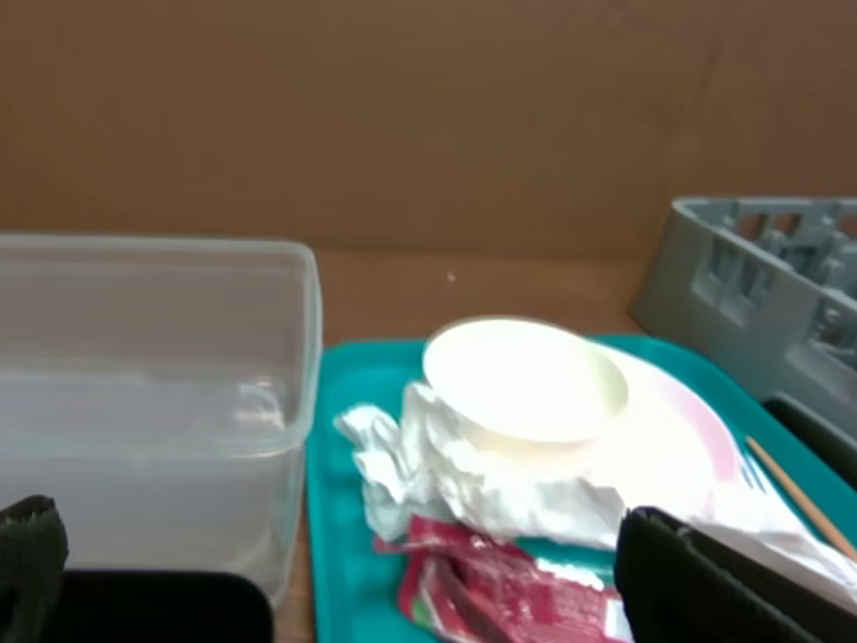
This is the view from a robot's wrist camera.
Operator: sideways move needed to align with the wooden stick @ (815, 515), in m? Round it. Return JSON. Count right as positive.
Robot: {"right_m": 0.26}
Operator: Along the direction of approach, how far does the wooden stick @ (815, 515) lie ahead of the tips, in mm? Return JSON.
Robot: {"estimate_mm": 167}
